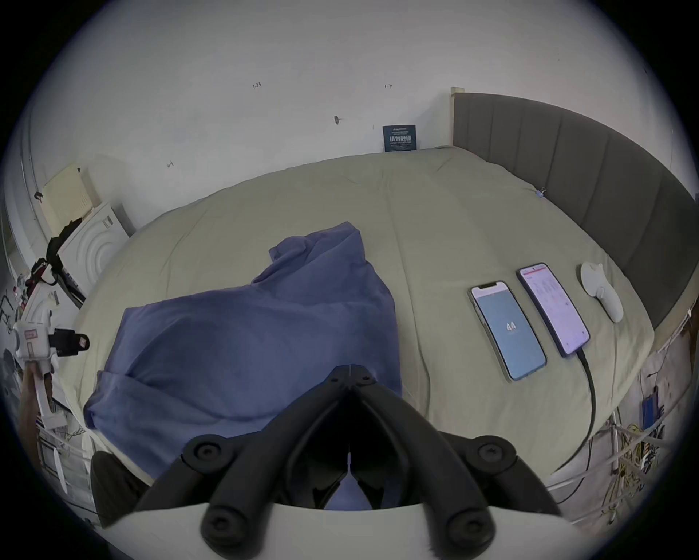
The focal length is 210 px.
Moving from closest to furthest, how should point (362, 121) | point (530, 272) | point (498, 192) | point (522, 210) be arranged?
point (530, 272) < point (522, 210) < point (498, 192) < point (362, 121)

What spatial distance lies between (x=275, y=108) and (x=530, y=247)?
112.1 centimetres

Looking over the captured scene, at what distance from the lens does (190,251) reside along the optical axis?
473 millimetres

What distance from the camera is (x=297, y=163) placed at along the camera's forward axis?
3.099 ft

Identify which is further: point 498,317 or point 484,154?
point 484,154

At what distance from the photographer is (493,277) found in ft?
0.930

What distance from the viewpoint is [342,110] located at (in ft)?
2.544

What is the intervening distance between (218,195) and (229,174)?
0.743 ft

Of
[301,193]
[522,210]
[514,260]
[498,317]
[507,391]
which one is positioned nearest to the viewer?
[507,391]

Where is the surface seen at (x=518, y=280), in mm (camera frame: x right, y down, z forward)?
(280, 1, 269)

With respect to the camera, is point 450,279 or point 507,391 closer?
point 507,391

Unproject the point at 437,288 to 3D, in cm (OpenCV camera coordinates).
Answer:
(13.0, 1.2, 28.9)

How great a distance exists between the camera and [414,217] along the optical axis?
413 mm

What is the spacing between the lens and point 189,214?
0.713 metres

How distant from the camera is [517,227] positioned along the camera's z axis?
346 mm

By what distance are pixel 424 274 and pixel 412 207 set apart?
0.667 ft

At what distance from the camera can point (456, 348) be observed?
0.226 m

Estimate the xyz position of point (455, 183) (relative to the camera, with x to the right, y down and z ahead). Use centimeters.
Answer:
(30.4, -27.6, 50.0)

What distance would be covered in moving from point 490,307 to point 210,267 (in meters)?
0.545

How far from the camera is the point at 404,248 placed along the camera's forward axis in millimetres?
354

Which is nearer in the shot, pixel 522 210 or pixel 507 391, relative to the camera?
pixel 507 391

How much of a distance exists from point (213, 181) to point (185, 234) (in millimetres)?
575

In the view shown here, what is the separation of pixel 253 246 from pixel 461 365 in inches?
17.69
